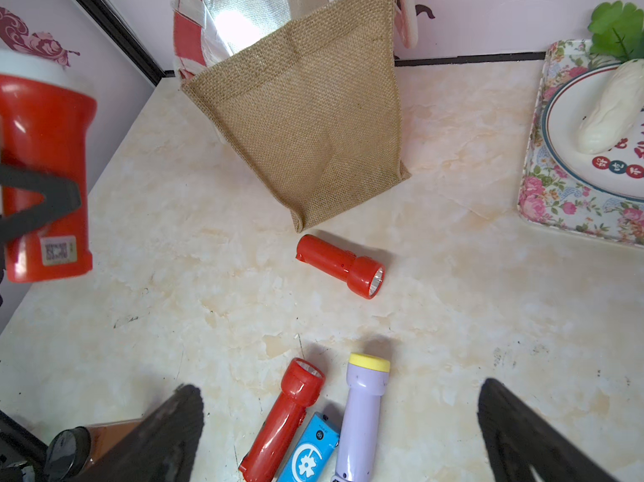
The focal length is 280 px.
### Quick one: fingertip distance to the lilac flashlight @ (368,369)? Tell me briefly.
It measures 21.8 centimeters.

### How far does the TCP still need to travel forward to reach the level of the red flashlight @ (304,378)? Tell me briefly.
15.1 centimeters from the fingertips.

### Which way should the end effector shift to line up with the red flashlight @ (304,378), left or right? Tell me briefly.
Looks like left.

